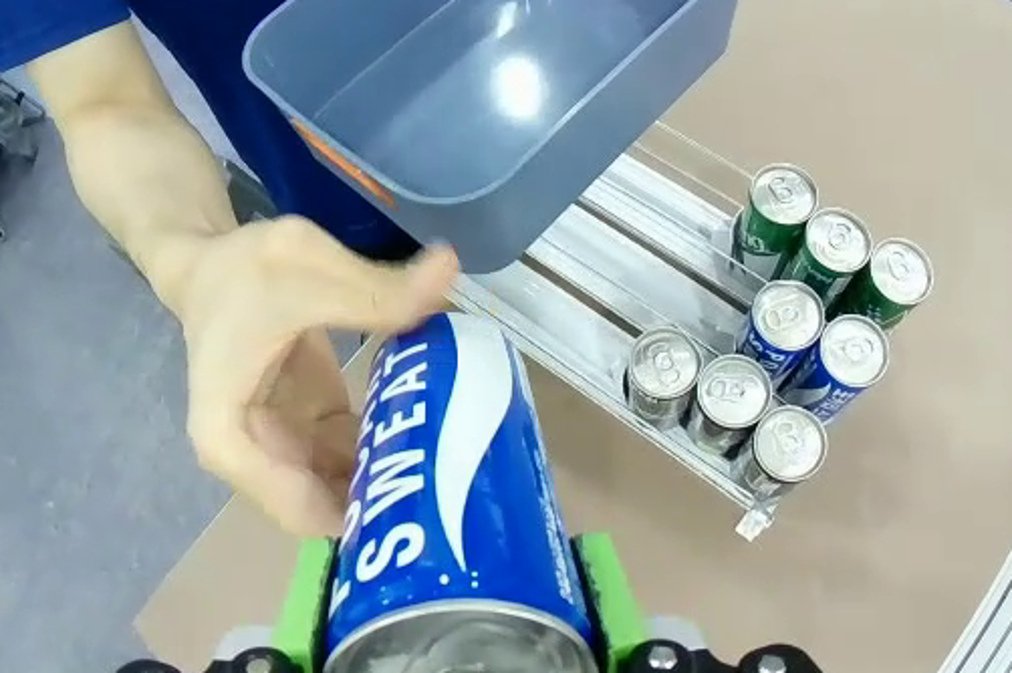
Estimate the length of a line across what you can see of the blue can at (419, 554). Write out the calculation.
True size ≈ 4.5 cm
Endpoints: (331, 579), (559, 517)
Size in the image = √((559 - 331)² + (579 - 517)²) = 236 px
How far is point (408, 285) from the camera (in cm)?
22.7
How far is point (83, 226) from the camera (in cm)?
193.6
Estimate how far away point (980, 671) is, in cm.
56.7
